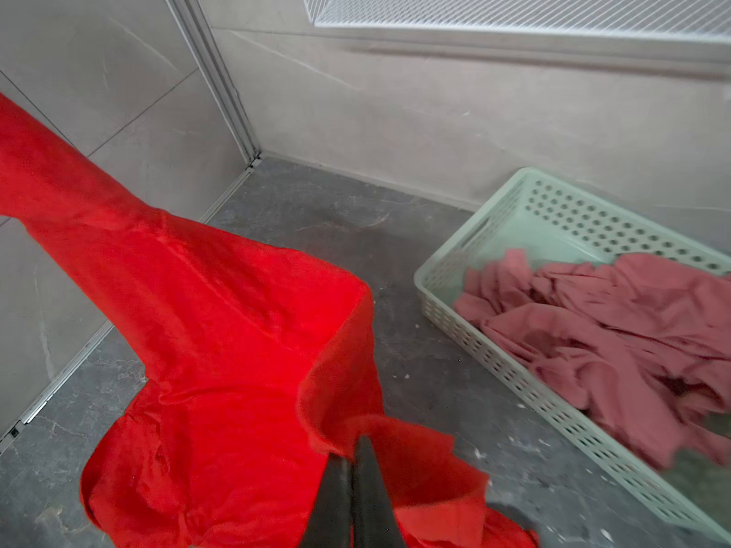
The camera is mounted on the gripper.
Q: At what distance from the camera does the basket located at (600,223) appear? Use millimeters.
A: 424 mm
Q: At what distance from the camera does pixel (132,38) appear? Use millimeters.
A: 486 mm
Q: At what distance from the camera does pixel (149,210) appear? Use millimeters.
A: 200 mm
